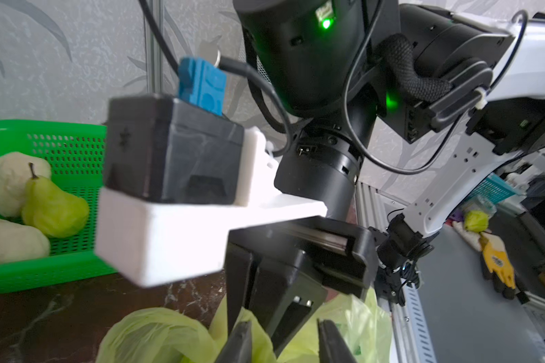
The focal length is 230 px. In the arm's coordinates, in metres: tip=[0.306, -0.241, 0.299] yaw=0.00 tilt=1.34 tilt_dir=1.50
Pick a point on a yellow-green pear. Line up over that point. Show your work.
Yellow-green pear: pixel (56, 211)
Where the gripper would land: below the image
Error right in the image ≈ -0.276 m
Error up in the image ≈ 0.201 m
Image right, in the arm's axes = (cos(yaw), sin(yaw)) = (cos(0.00), sin(0.00)) = (1.000, 0.000)
Image up, in the arm's axes = (-sin(yaw), cos(yaw)) = (0.000, 1.000)
Move = error right × image right + error up × image up = -0.276 × (1.000, 0.000) + 0.201 × (0.000, 1.000) = (-0.276, 0.201) m
Goal = tip + move = (0.306, -0.241) + (-0.276, 0.201) = (0.030, -0.040) m
Distance to move = √((-0.276)² + 0.201²) = 0.341 m
Lined up to begin with (within 0.02 m)? 0.341 ≥ 0.02, so no
